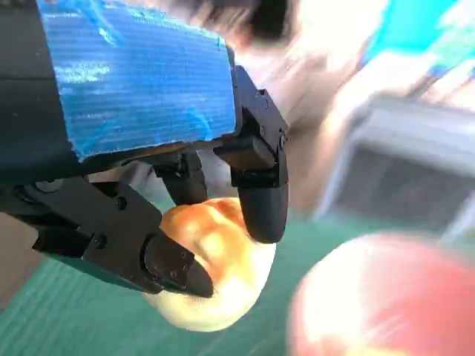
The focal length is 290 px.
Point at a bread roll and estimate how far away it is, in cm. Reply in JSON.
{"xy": [214, 274], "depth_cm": 12.7}
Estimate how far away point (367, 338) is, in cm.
23.5
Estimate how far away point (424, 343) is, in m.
0.237
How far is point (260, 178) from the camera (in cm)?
12.8
